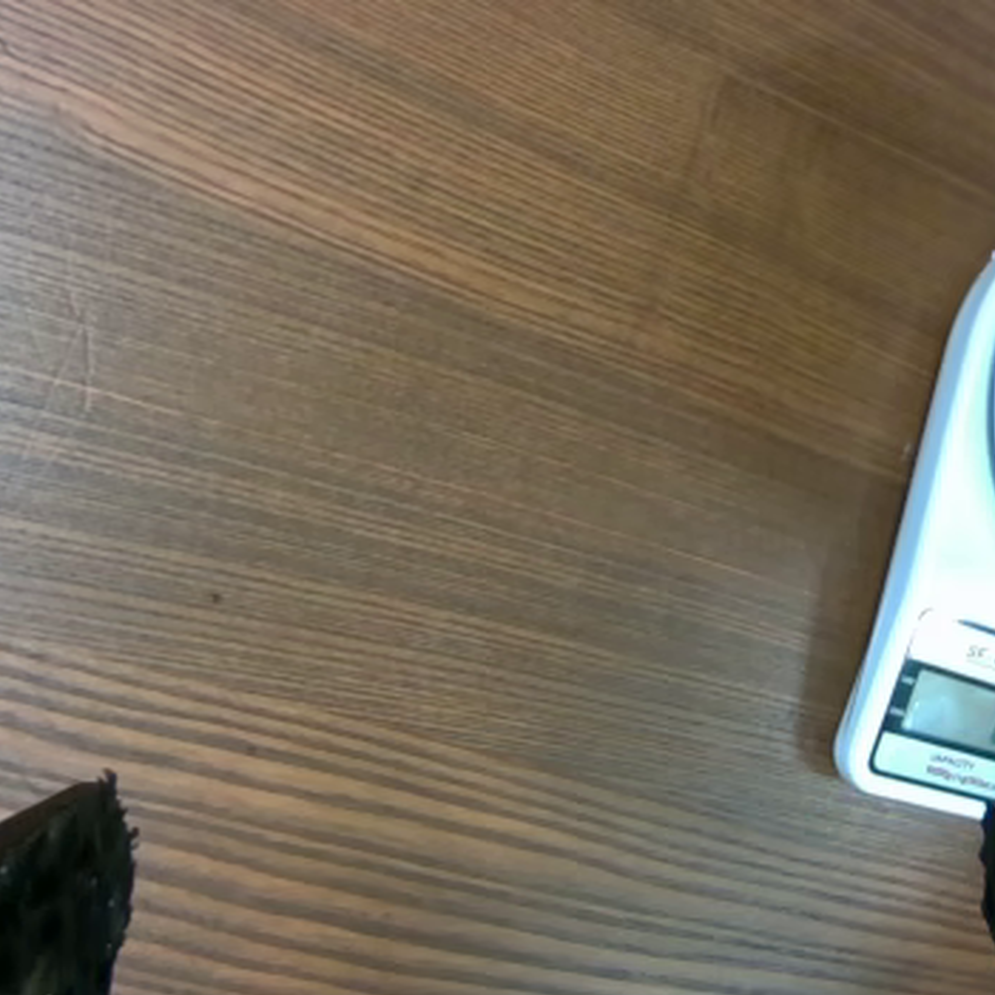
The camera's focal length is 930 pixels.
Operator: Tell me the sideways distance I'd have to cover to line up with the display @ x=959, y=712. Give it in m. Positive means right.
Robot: +0.123
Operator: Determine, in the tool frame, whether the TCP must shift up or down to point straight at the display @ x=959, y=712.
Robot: down
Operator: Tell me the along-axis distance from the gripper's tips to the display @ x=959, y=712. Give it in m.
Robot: 0.167
